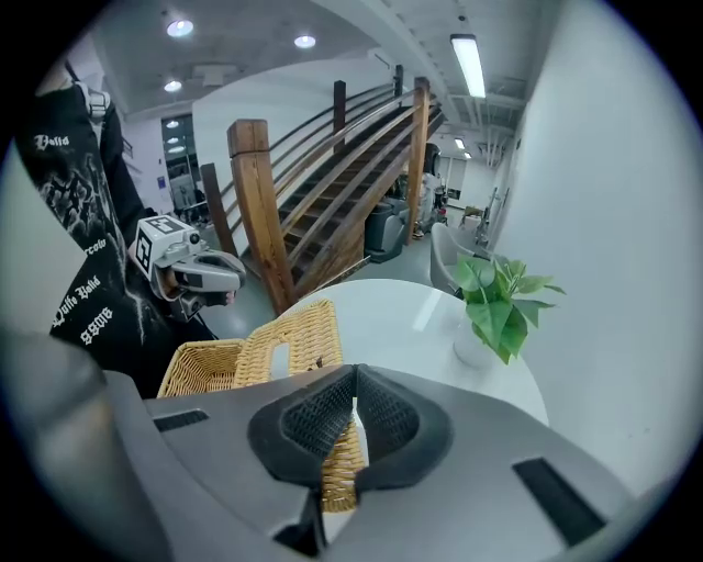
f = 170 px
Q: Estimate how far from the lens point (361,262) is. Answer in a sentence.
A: Seen from the camera, point (361,262) lies at a depth of 201.0 centimeters.
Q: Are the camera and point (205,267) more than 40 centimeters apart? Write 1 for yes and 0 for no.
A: 0
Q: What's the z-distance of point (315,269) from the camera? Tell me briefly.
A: Point (315,269) sits 142.8 centimeters from the camera.
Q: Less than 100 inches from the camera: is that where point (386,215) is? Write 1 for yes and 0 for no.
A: 1
